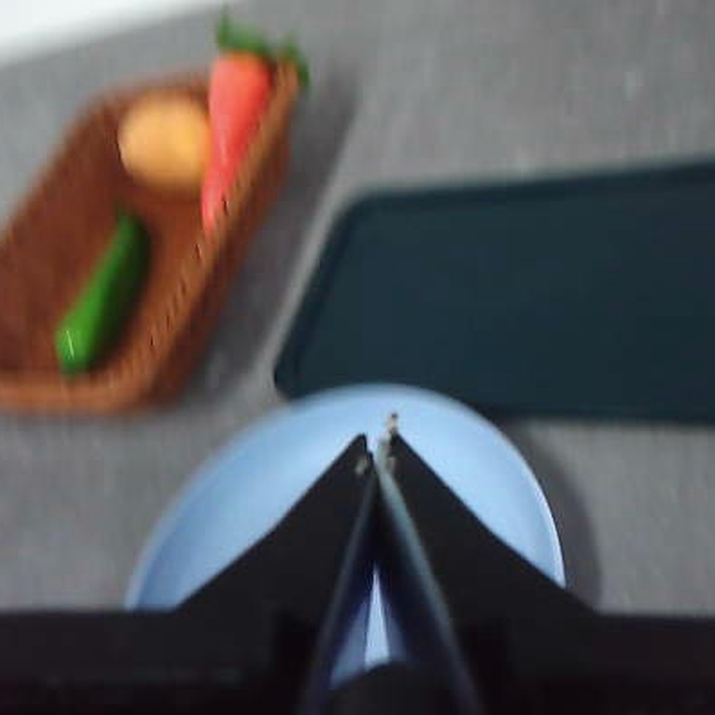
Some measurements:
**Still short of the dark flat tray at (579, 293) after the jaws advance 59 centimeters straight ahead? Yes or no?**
no

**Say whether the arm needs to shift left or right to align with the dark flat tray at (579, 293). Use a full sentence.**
Relative to my fingers, the dark flat tray at (579, 293) is on my right.

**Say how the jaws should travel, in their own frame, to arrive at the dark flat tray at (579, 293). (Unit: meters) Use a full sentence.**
Shift 0.104 meters to the right, 0.077 meters down and 0.287 meters forward.

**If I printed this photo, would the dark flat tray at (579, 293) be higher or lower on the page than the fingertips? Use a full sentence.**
In the photo, the dark flat tray at (579, 293) appears higher than the fingertips.

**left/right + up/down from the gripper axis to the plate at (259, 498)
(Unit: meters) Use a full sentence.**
The gripper should go 0.061 meters to the left and 0.173 meters down.

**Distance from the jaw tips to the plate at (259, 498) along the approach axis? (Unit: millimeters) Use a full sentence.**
Only counting the approach direction, the plate at (259, 498) is forward of the fingertip plane by 246 millimeters.

